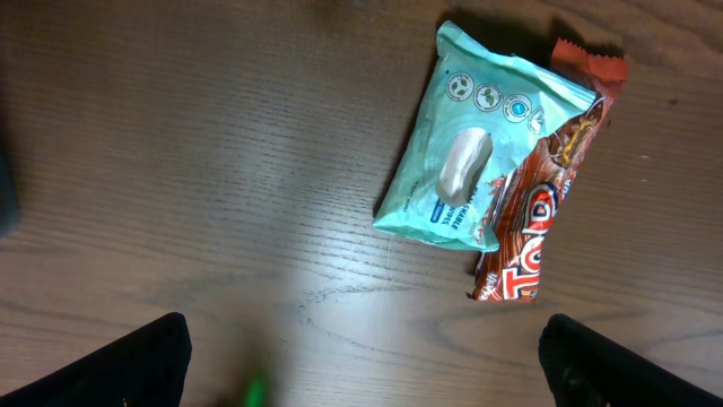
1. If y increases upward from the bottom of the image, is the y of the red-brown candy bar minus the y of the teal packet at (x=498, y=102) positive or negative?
negative
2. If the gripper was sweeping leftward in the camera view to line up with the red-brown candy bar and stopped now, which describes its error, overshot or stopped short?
overshot
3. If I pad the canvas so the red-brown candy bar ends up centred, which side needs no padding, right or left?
left
